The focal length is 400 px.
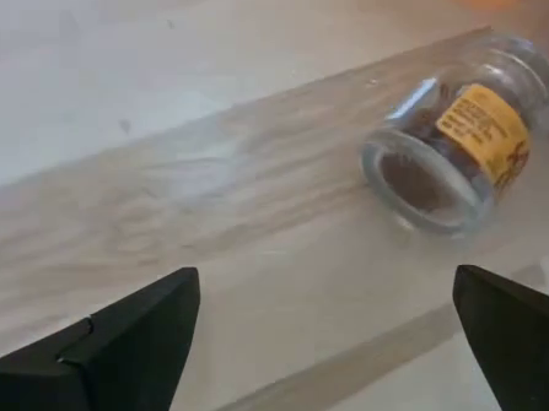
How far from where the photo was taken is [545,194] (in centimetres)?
14.6

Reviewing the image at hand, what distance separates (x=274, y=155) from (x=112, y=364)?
3.59 inches

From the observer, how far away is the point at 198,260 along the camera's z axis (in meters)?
0.132

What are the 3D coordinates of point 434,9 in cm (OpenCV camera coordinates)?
(6.4, -7.9, 15.7)

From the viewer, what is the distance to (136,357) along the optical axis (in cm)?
7.2

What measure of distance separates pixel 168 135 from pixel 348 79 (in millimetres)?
69

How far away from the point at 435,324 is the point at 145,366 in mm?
99

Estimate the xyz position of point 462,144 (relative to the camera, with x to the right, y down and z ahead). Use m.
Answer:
(0.052, -0.017, 0.107)

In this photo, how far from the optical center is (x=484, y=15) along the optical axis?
0.159m

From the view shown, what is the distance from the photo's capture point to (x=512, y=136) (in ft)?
0.356

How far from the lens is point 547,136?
0.495ft

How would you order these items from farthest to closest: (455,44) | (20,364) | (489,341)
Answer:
(455,44), (489,341), (20,364)

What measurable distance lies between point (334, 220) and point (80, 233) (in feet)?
0.275

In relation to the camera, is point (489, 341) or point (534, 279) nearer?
point (489, 341)

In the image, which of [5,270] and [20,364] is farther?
[5,270]

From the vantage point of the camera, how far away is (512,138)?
0.108 meters

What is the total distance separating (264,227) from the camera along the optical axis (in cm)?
13.6

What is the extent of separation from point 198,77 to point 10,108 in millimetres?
63

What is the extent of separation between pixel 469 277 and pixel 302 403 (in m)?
0.067

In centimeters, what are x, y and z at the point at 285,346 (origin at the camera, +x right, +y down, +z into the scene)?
(0.4, 4.6, 12.9)

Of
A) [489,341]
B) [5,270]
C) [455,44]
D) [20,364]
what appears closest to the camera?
[20,364]

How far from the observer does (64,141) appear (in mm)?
136
